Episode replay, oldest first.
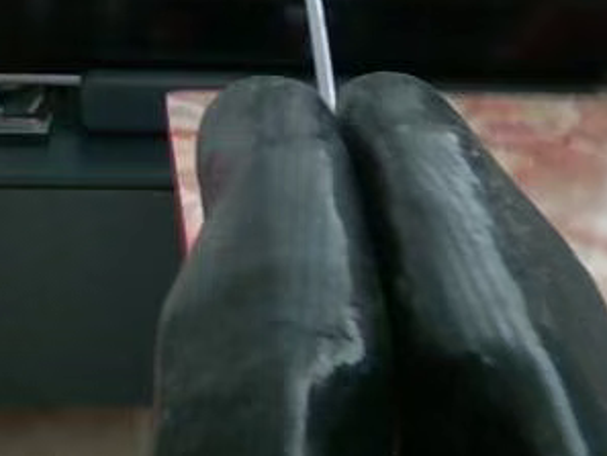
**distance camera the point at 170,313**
Its depth is about 7.1 centimeters.

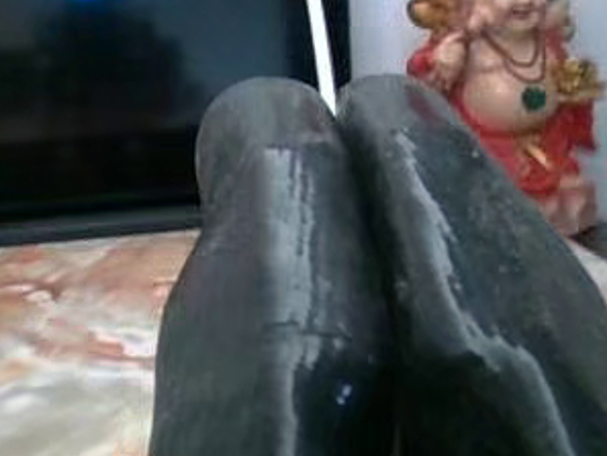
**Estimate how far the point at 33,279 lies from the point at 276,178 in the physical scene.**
Close to 77.6 centimeters.

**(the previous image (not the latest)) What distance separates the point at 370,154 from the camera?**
It's roughly 7.8 centimeters from the lens.

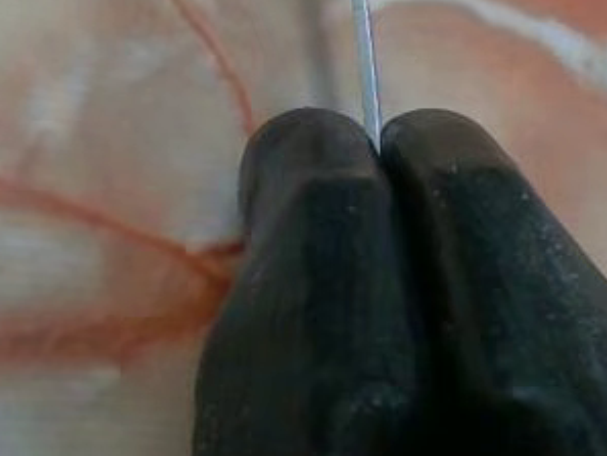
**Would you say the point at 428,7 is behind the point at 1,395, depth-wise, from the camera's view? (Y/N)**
Y

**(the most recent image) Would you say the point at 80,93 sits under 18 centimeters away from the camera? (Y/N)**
Y

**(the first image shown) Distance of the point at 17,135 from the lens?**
The camera is 110.8 centimeters from the point at 17,135.

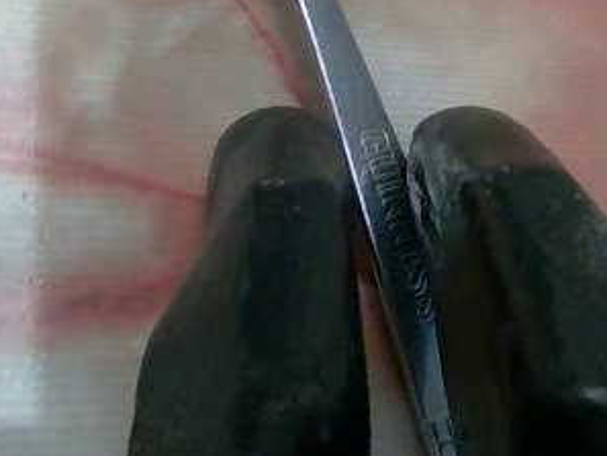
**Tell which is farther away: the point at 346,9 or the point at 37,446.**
The farther one is the point at 346,9.

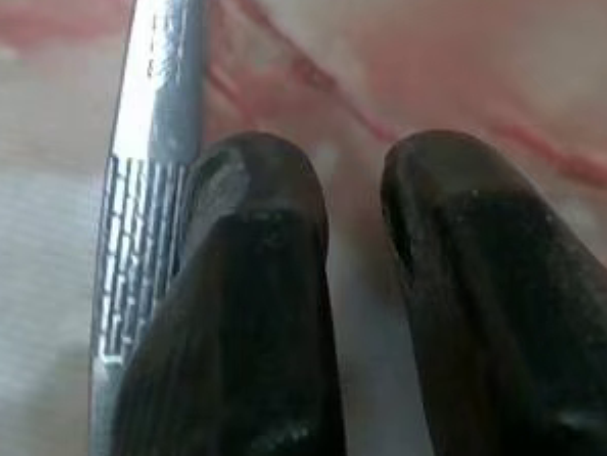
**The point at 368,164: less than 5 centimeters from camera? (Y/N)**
N

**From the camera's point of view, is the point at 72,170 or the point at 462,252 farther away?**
Probably the point at 72,170.

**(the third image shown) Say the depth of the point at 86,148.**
9.7 centimeters, roughly.

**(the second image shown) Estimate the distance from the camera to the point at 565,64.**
Roughly 139.1 centimeters from the viewpoint.

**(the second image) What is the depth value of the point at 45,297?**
About 75.2 centimeters from the camera.

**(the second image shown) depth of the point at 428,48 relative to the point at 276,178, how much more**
That's about 130.2 centimeters.

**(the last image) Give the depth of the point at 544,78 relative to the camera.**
12.7 centimeters or so.

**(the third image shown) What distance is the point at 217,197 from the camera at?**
10.3 centimeters or so.

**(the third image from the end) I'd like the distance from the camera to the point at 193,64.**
Around 10.8 centimeters.

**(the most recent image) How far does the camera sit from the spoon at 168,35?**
About 11.5 centimeters.

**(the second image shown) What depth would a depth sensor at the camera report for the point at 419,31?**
151.4 centimeters or so.

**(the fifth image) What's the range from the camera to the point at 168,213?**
The point at 168,213 sits about 10.9 centimeters away.

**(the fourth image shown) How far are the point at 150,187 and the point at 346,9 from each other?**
They're about 4.1 centimeters apart.

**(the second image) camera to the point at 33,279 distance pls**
About 79.9 centimeters.

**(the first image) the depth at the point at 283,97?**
8.6 centimeters or so.

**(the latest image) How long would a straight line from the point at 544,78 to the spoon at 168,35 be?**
About 5.8 centimeters apart.

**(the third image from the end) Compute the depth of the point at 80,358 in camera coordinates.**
The point at 80,358 sits about 8.9 centimeters away.

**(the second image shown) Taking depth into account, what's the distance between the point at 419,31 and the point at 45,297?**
Close to 98.5 centimeters.

